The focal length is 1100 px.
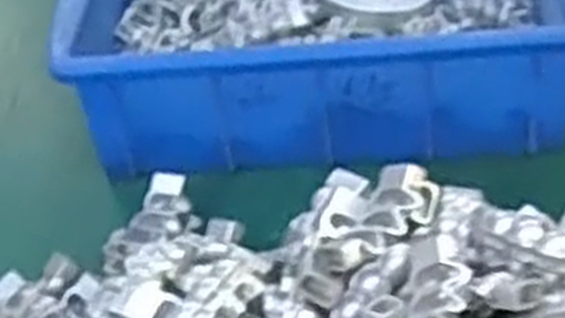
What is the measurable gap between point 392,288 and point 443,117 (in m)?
0.153

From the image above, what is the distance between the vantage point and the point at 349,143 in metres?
0.513

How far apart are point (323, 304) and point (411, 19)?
0.218 m

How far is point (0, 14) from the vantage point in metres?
0.732

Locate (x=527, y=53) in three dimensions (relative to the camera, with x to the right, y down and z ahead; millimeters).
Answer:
(105, -46, 470)

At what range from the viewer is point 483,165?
0.516 meters

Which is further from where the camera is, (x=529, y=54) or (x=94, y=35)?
(x=94, y=35)

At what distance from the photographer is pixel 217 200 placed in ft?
1.742

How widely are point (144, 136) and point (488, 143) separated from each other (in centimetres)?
15.9

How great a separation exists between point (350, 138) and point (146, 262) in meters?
0.137

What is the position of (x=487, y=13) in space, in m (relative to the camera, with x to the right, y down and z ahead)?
(0.105, -0.075, 0.561)

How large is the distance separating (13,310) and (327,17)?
8.34 inches

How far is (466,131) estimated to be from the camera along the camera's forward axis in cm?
50.3

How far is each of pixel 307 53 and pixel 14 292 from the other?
0.160m

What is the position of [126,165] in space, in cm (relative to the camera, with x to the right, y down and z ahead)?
(-7.4, 0.3, 52.6)

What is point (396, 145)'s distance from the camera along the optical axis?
1.686 ft

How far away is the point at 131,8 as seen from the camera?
0.578 metres

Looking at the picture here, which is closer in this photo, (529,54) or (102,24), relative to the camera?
(529,54)

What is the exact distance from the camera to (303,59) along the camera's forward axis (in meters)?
0.486

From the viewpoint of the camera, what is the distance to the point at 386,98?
496 mm
